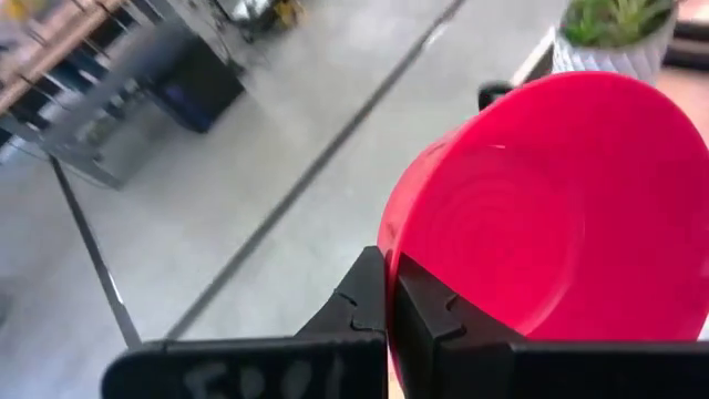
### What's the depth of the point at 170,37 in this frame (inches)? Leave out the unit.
90.0

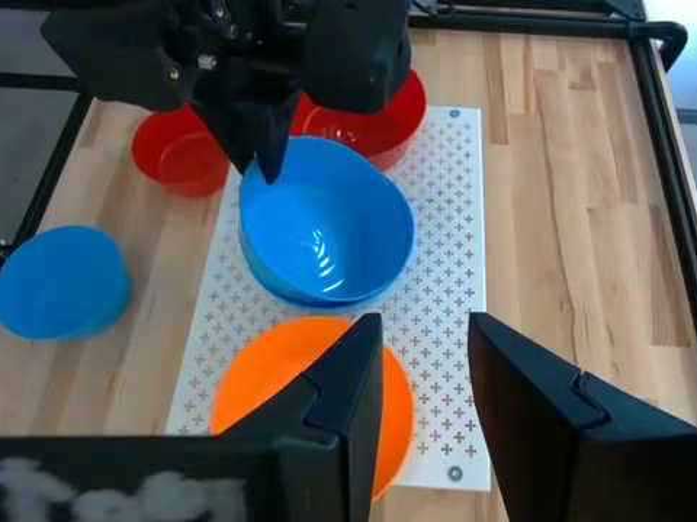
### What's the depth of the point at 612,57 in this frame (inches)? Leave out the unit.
24.7

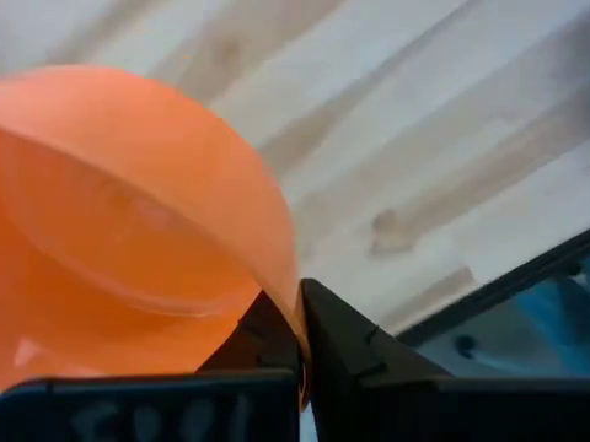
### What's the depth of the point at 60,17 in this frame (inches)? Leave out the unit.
9.4

